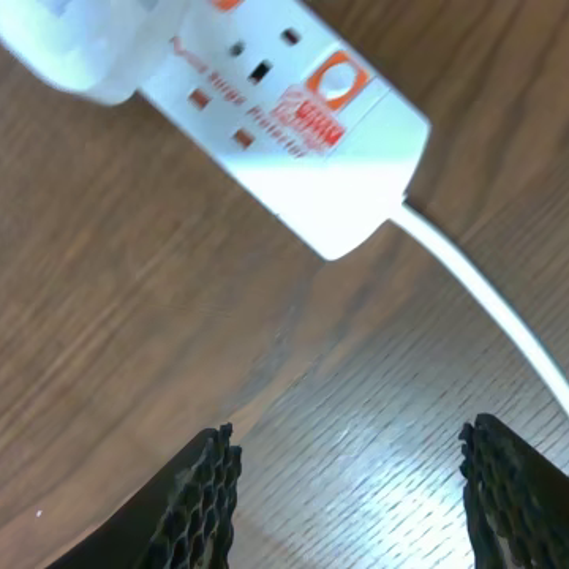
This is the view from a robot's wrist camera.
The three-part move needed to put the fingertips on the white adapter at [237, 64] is 4 cm left, 7 cm up and 13 cm forward.
